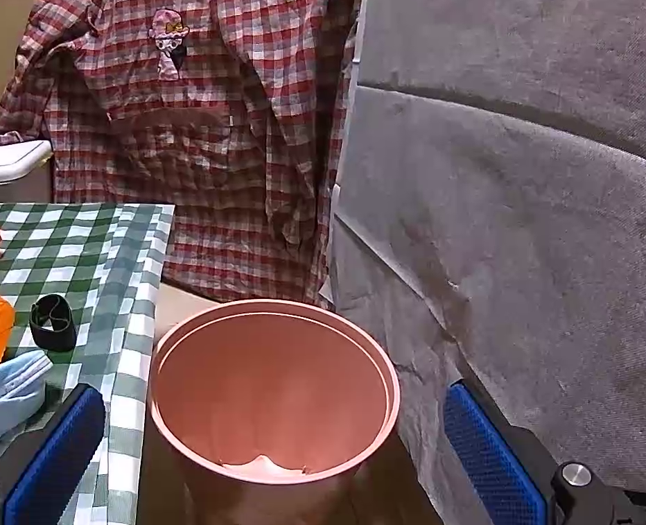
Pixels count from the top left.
- the spot at (273, 354) z-depth: 51.9 cm
- the spot at (518, 442)–the spot at (188, 23) distance: 84.0 cm
- Euclidean the spot at (468, 193)–the spot at (329, 417): 33.6 cm
- the spot at (468, 193) camera distance: 32.7 cm
- the spot at (518, 442) depth: 8.2 cm
